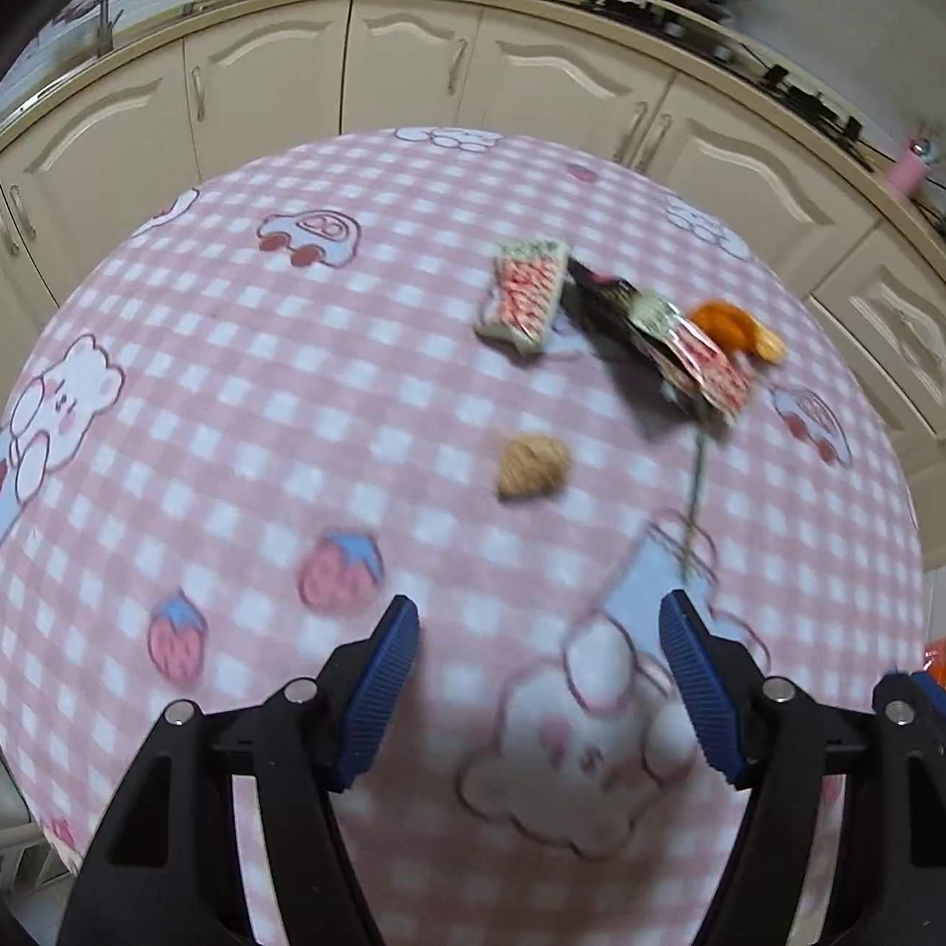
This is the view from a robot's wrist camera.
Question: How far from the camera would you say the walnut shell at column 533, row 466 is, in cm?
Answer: 15.3 centimetres.

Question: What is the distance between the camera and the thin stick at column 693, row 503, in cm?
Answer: 18.1 centimetres.

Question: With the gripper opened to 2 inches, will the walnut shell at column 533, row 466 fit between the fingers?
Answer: Yes.

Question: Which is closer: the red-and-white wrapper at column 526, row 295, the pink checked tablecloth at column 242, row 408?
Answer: The pink checked tablecloth.

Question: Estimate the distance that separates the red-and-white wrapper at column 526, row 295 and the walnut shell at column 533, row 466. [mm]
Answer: 77 millimetres.

